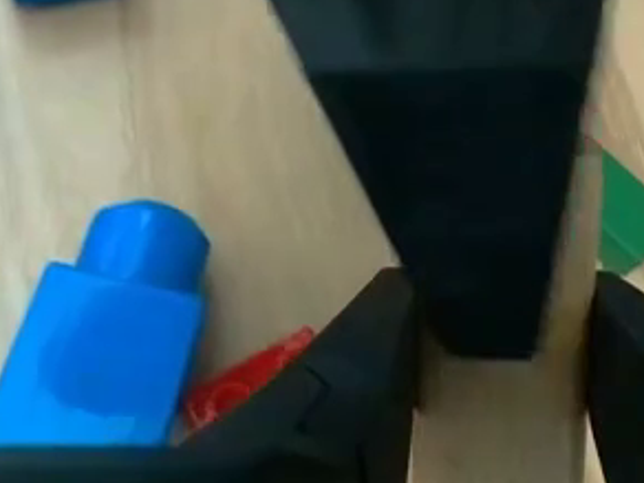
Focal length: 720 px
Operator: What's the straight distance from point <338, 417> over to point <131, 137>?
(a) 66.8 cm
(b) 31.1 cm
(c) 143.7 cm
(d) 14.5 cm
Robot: d
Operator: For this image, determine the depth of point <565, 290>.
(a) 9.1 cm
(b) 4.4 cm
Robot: a
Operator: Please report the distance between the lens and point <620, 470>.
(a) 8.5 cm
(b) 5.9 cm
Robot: a
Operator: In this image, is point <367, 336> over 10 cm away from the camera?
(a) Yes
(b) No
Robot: b
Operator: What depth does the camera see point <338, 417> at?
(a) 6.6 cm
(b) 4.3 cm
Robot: a
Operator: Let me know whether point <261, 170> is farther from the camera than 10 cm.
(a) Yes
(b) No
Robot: a
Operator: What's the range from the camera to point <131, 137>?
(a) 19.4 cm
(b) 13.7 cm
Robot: a
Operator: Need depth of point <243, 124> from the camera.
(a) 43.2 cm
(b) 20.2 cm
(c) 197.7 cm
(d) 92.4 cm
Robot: b
